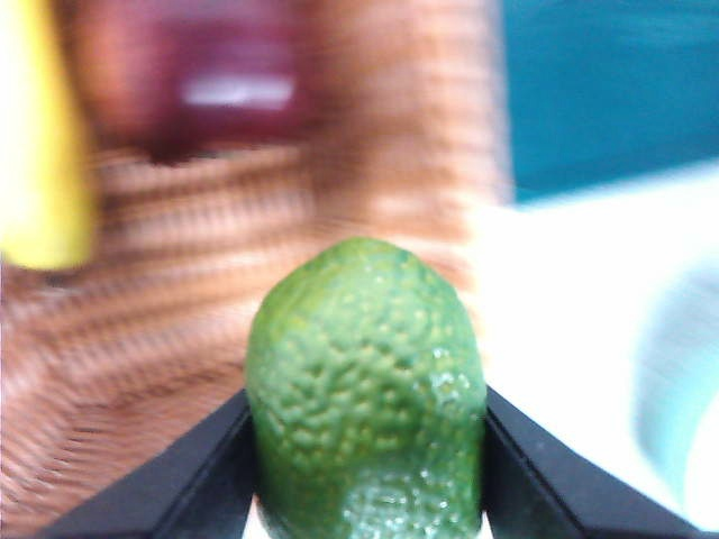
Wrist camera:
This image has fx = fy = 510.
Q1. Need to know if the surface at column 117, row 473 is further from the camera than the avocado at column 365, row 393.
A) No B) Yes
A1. B)

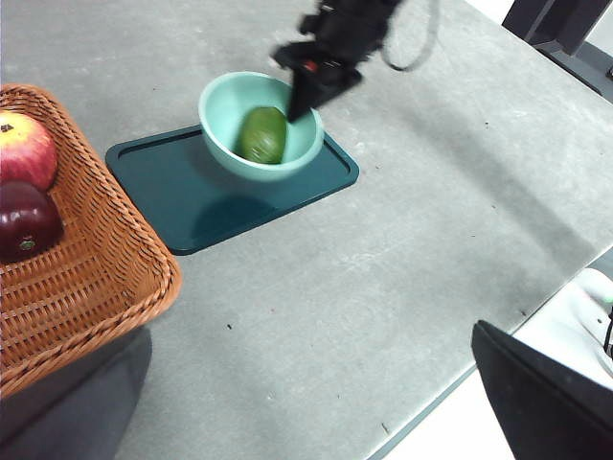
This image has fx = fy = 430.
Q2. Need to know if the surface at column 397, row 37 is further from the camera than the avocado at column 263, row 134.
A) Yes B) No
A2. A)

